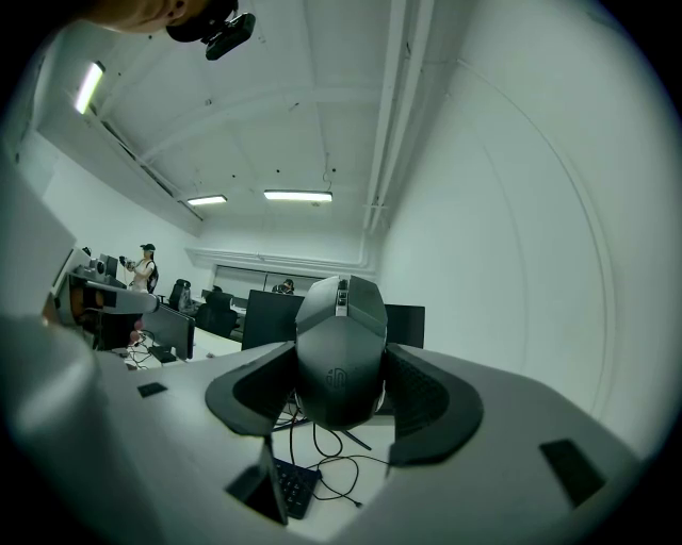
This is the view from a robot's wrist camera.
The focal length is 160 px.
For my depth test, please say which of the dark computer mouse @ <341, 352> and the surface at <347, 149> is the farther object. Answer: The surface at <347, 149>.
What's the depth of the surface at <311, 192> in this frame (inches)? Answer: 95 in.
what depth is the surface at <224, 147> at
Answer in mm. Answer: 2096 mm.
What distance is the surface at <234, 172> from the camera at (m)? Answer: 2.70 m.
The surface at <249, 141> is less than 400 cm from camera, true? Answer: Yes.
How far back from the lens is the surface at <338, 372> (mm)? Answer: 87 mm.
